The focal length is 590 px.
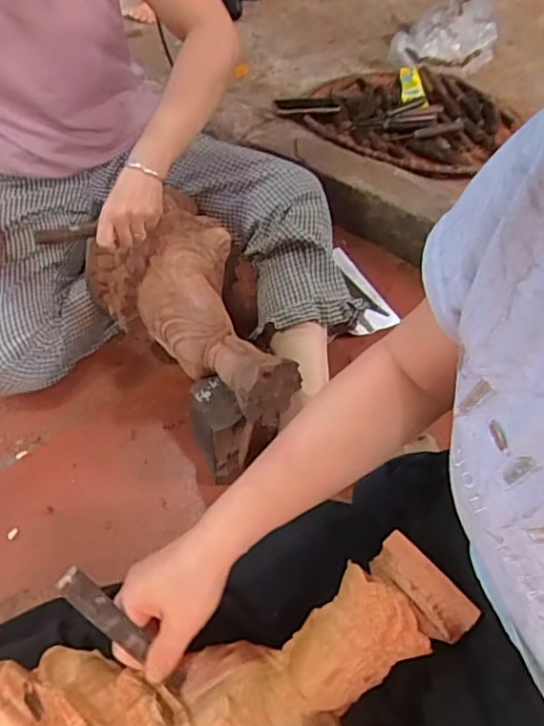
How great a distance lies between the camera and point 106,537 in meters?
0.76

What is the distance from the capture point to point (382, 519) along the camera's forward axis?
21.27 inches

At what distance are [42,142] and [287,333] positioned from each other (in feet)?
1.69

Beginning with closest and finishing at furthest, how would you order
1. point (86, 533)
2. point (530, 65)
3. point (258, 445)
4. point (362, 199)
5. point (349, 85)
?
1. point (86, 533)
2. point (258, 445)
3. point (362, 199)
4. point (349, 85)
5. point (530, 65)

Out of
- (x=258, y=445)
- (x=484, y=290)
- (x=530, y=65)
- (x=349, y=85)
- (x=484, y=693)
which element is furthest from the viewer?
(x=530, y=65)

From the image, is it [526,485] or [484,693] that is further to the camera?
[484,693]

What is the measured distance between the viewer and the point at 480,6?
1.66 m

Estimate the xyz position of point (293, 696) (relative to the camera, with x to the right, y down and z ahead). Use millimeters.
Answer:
(17, 261, 461)

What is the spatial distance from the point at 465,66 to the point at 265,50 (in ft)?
1.77

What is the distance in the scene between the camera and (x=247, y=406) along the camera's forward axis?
27.12 inches

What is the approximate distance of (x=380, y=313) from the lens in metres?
1.04

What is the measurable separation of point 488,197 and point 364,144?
3.300ft

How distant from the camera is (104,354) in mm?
969

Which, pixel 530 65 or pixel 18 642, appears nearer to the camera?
pixel 18 642

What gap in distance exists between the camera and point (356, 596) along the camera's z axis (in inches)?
17.56

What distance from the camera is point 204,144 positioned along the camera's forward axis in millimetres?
984

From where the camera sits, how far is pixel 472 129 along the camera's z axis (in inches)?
52.70

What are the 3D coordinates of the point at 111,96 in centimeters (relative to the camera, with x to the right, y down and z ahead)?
(-26.2, -43.3, 95.3)

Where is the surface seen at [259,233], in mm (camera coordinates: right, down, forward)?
(-20, -197, 898)

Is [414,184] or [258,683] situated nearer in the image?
[258,683]

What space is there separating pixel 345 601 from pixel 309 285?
19.74 inches

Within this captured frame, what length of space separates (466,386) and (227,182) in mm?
692

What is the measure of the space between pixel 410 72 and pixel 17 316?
3.707 ft
